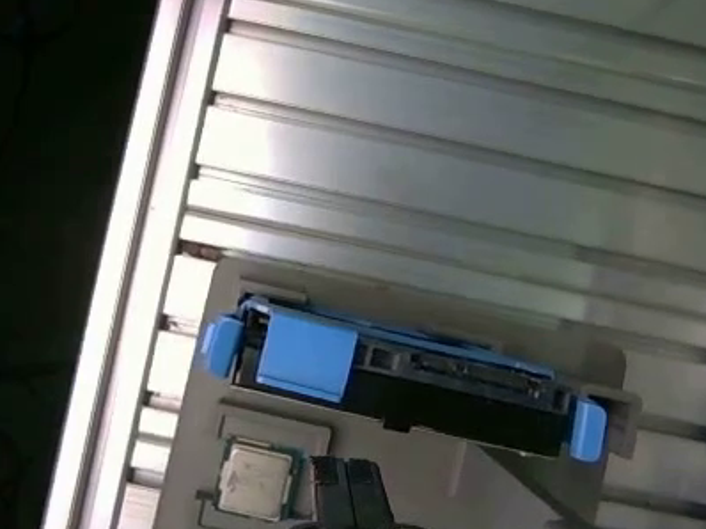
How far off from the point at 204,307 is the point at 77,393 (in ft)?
0.259

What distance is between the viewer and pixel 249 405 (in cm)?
35.2

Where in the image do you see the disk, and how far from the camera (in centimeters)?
(414, 378), 21.3 centimeters

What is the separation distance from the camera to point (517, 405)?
0.710ft

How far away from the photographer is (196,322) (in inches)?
14.17

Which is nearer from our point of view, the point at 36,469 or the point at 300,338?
the point at 300,338

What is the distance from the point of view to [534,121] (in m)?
0.375

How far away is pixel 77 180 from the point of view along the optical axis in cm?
111.7

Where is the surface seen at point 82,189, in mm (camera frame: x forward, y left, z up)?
(1118, 445, 123)

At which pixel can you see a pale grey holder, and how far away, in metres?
[194, 409], 0.351 metres

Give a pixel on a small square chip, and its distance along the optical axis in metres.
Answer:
(254, 481), 0.342 metres

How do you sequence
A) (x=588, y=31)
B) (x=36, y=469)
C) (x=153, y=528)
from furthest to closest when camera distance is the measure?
(x=36, y=469) > (x=588, y=31) > (x=153, y=528)

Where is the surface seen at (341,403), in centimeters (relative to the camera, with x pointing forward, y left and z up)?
(21.0, 0.4, -4.1)

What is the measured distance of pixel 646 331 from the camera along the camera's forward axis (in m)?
0.382

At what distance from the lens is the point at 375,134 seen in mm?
367

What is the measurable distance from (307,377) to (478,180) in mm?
200

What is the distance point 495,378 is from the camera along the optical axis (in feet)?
0.715

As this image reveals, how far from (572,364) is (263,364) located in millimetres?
220

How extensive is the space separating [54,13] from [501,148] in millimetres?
999

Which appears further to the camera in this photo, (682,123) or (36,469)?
(36,469)
